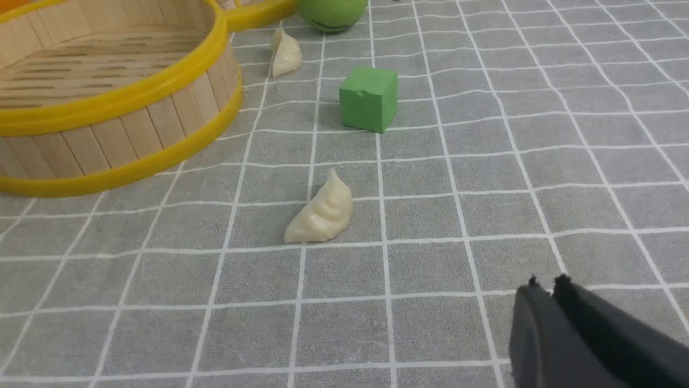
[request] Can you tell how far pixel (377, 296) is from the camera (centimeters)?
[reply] approx. 26.6 cm
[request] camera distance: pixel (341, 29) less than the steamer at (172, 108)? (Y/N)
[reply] N
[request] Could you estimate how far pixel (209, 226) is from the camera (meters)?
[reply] approx. 0.314 m
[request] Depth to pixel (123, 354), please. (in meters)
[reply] approx. 0.251 m
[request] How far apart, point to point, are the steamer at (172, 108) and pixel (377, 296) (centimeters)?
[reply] approx. 19.8 cm
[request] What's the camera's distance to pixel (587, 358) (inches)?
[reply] approx. 3.3 in
